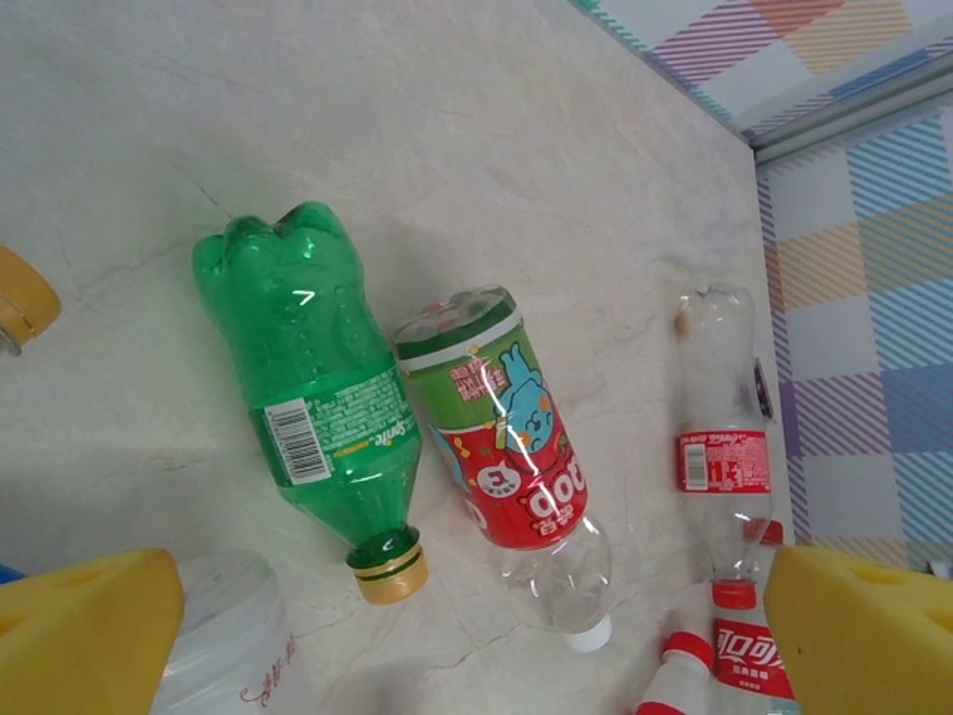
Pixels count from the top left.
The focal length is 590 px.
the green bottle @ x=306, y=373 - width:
0.057 metres
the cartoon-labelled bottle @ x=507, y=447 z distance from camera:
0.263 metres
